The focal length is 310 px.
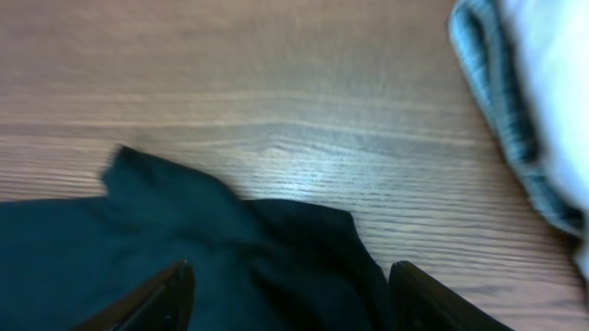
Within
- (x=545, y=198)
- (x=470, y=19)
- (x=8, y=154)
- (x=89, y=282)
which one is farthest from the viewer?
(x=8, y=154)

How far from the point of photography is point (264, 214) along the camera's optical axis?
0.710ft

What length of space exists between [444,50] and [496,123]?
64mm

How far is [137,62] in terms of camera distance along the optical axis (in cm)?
24.8

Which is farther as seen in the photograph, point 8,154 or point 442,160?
point 8,154

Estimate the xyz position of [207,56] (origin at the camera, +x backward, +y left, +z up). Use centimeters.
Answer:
(-24.2, 6.9, 8.7)

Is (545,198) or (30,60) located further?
(30,60)

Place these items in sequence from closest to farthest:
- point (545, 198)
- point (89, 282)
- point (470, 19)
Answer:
point (545, 198) → point (470, 19) → point (89, 282)

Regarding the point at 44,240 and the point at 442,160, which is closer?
the point at 442,160

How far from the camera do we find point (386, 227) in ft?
0.679

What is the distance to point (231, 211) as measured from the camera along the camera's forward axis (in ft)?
0.703

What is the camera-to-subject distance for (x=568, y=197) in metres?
0.145

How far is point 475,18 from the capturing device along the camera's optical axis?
198 millimetres

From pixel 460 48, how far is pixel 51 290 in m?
0.348

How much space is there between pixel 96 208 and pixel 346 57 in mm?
222

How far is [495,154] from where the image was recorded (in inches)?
8.14

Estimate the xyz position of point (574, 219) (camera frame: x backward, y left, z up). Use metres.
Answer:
(-0.159, -0.145, -0.028)

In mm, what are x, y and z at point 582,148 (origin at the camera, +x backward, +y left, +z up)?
(-135, -127, 7)

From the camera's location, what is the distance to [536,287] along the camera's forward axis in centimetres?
19.2

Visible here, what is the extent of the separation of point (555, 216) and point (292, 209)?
6.09 inches

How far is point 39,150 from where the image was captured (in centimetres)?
24.5

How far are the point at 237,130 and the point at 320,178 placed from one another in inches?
2.82

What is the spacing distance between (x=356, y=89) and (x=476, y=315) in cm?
18.5
